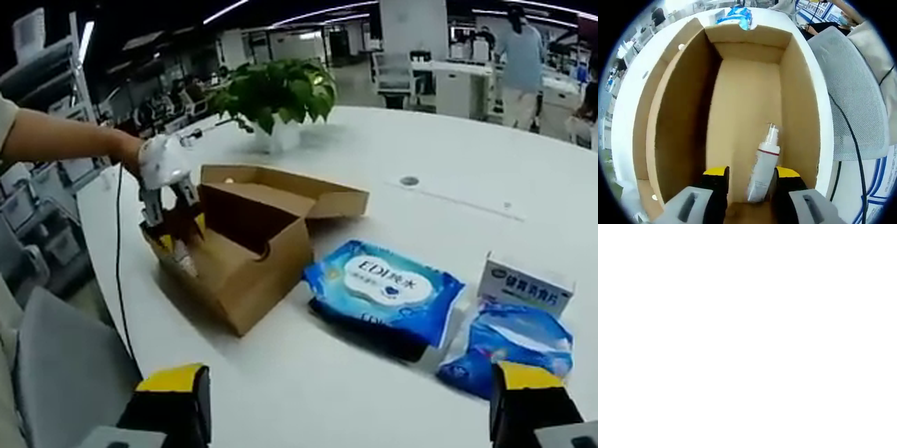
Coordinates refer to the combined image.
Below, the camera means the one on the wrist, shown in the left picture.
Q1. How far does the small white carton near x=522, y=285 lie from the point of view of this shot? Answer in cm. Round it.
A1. approx. 25 cm

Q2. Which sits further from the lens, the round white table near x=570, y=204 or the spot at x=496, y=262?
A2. the round white table near x=570, y=204

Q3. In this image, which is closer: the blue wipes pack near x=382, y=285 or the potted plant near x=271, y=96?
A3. the blue wipes pack

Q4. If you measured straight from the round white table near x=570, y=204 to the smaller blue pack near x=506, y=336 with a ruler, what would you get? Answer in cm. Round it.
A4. approx. 44 cm

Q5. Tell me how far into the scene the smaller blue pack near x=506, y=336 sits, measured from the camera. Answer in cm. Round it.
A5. approx. 20 cm

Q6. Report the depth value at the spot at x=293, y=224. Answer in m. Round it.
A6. approx. 0.37 m

